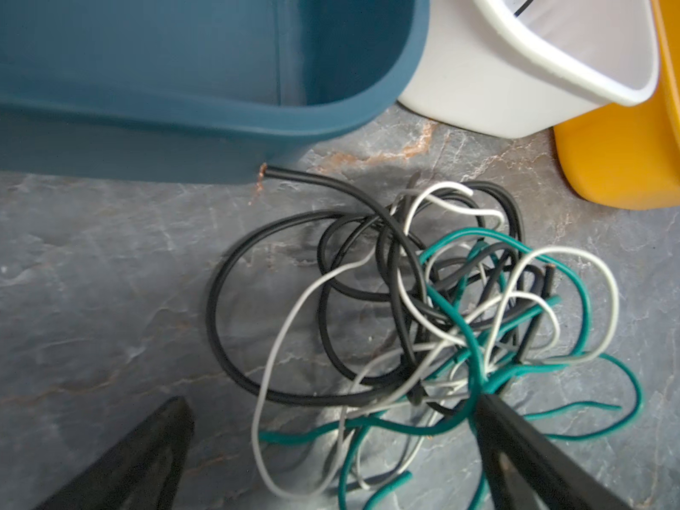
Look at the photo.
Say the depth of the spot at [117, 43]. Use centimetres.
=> About 9.7 centimetres.
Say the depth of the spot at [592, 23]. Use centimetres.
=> About 18.4 centimetres.
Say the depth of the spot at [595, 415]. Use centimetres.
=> About 21.3 centimetres.
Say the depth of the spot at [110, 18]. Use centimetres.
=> About 9.7 centimetres.
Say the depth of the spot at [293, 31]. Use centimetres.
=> About 13.0 centimetres.
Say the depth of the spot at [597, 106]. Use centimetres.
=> About 14.7 centimetres.
